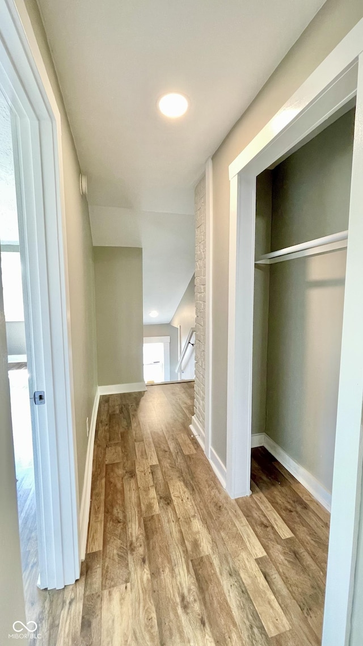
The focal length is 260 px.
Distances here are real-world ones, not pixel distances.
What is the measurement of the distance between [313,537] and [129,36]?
248 centimetres

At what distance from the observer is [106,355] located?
352 centimetres

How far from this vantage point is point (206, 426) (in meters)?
2.13

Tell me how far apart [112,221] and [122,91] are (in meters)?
1.86

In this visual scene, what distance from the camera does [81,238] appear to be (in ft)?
6.44

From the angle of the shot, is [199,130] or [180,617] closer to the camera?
[180,617]

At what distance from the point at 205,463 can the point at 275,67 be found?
7.97ft

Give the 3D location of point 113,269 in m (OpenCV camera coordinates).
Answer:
(-0.91, -0.71, 3.43)

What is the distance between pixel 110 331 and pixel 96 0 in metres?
3.01

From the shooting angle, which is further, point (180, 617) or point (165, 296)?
point (165, 296)

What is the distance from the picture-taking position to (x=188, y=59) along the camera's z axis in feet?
3.45

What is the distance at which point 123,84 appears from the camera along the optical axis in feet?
3.84

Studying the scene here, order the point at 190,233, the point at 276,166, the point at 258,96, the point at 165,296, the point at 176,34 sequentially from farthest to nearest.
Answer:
the point at 165,296
the point at 190,233
the point at 276,166
the point at 258,96
the point at 176,34

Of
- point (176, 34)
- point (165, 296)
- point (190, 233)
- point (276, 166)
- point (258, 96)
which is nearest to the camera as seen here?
point (176, 34)

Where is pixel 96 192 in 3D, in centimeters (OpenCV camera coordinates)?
(-79, -121, 238)

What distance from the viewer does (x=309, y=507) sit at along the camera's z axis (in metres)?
1.63

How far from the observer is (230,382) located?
1.67 metres

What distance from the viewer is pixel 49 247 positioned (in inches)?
41.8

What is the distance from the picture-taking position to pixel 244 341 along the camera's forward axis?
1.62m

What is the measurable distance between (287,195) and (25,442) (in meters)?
3.12

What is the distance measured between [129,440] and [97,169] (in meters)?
2.31

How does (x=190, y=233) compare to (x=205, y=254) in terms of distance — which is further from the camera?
(x=190, y=233)

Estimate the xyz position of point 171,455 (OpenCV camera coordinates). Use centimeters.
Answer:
(-8, 111, 216)
